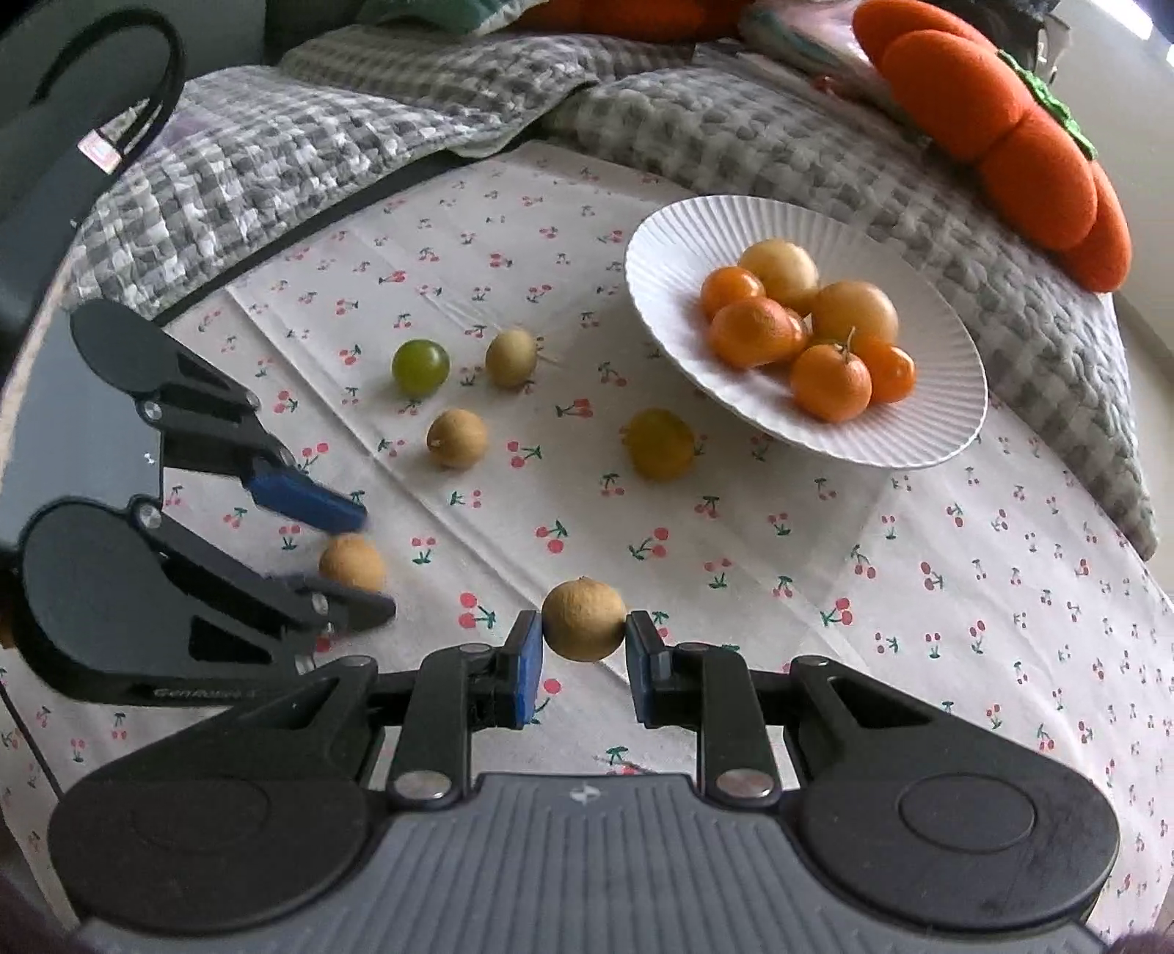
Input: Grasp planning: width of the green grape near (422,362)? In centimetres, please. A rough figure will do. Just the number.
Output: 3
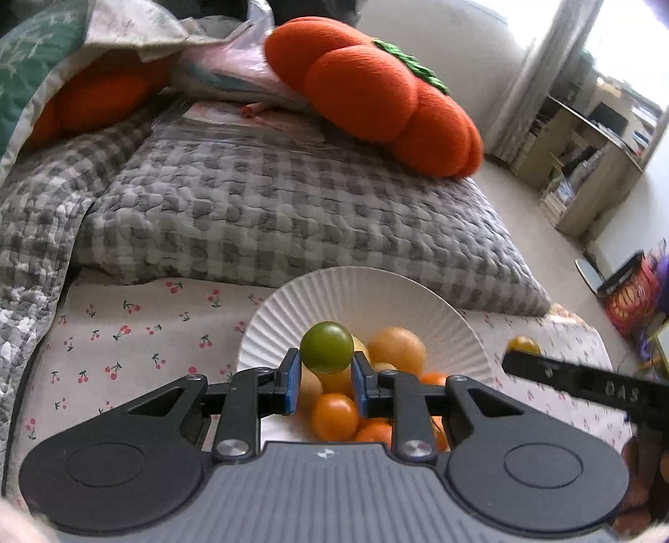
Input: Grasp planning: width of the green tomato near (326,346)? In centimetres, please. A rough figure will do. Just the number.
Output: 3
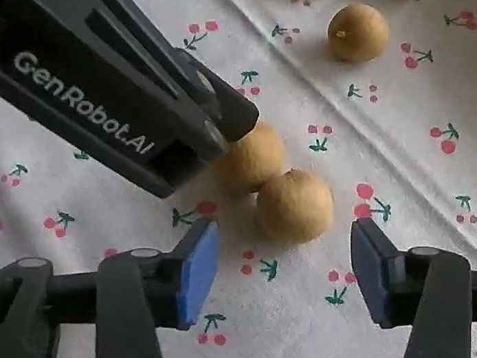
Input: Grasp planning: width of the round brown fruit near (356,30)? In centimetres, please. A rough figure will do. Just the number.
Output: 3
